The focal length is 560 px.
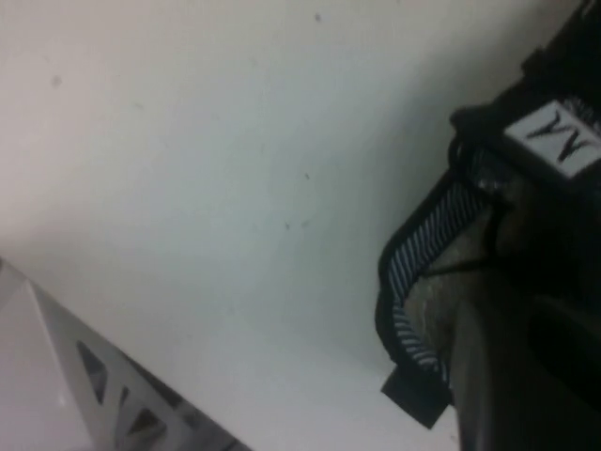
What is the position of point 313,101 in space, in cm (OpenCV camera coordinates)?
(1.2, -7.8, 33.9)

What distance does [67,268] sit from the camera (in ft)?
1.32

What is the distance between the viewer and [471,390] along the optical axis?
0.08m

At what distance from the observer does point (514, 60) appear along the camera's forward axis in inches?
11.64

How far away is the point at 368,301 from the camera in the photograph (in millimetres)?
311

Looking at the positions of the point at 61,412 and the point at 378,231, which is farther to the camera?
the point at 61,412

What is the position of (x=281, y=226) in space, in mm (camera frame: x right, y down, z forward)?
(-7, -3, 337)

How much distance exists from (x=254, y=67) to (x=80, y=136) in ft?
0.47

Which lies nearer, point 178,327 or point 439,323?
point 439,323

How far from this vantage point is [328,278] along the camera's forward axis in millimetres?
322

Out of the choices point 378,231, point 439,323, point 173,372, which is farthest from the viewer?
point 173,372

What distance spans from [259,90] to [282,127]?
0.098 feet

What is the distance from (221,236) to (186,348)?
0.242 ft

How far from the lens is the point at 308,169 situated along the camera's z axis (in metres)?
0.34

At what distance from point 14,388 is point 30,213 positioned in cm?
12.8

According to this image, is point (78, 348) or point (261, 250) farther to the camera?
point (78, 348)

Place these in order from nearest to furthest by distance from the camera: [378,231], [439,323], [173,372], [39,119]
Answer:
[439,323] < [378,231] < [173,372] < [39,119]

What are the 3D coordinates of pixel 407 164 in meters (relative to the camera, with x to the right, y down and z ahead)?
(0.063, -0.037, 0.311)

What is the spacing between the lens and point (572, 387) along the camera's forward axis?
0.09 meters

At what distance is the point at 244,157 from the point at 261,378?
5.30 inches

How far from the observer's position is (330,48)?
0.34 metres

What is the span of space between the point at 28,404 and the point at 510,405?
409 mm

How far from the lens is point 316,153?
33.4 centimetres
